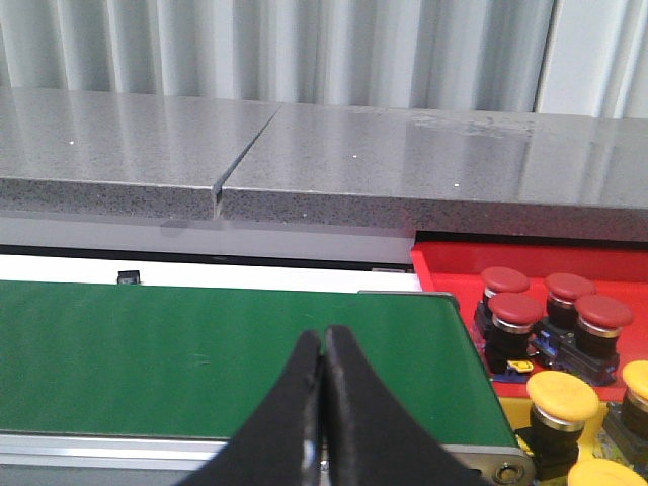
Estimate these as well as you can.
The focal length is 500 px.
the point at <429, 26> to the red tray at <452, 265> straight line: 66 cm
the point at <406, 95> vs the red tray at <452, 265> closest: the red tray at <452, 265>
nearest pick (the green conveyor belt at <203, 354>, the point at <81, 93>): the green conveyor belt at <203, 354>
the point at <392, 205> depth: 53 cm
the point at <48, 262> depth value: 56 cm
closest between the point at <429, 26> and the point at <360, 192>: the point at <360, 192>
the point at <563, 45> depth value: 103 cm
